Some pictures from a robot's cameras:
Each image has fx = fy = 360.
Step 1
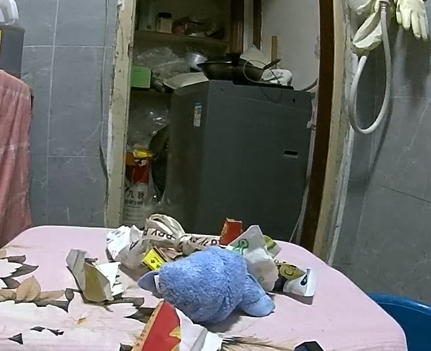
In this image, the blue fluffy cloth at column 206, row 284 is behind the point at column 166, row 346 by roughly 44 millimeters.
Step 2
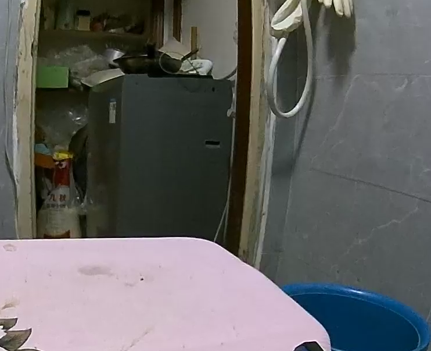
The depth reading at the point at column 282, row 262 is 1224 millimeters.
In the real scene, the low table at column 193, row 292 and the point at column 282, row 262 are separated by 927 millimeters, point to point.
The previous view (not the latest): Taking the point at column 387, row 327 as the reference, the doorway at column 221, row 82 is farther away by 1066 millimeters.
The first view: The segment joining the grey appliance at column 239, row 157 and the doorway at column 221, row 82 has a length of 308 millimeters.
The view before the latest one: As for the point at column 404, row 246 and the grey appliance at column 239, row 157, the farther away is the grey appliance at column 239, row 157.
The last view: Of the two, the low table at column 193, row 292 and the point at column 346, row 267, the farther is the point at column 346, row 267.
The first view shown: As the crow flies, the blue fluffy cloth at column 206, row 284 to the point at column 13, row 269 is 216 millimeters.
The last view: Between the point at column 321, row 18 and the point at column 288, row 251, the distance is 785 millimeters.
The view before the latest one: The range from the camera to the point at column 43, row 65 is 821 millimeters.
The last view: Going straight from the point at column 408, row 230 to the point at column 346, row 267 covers 246 millimeters.
